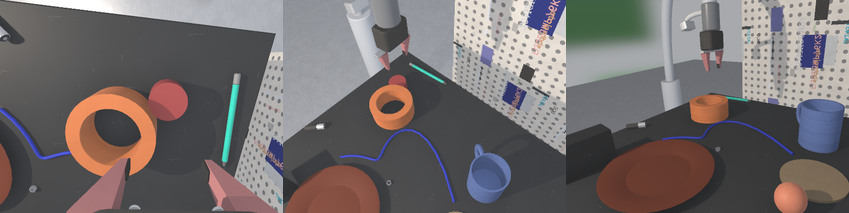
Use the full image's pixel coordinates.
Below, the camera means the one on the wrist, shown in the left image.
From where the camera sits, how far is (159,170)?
0.279 metres

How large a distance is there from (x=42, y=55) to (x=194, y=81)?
0.688 ft

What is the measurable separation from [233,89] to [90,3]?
2.825ft

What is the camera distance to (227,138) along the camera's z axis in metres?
0.243

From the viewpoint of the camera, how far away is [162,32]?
220 mm

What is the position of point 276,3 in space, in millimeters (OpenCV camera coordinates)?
(615, -467, 747)

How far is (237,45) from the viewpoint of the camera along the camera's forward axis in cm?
21.3

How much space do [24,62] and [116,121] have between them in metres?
0.149

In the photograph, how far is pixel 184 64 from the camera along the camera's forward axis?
228 millimetres

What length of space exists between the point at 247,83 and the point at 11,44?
32.2 cm

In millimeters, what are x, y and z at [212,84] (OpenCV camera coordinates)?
(97, -30, 231)

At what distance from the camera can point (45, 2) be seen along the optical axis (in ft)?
2.869

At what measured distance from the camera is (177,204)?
294 mm

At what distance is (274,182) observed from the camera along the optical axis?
20.10 inches

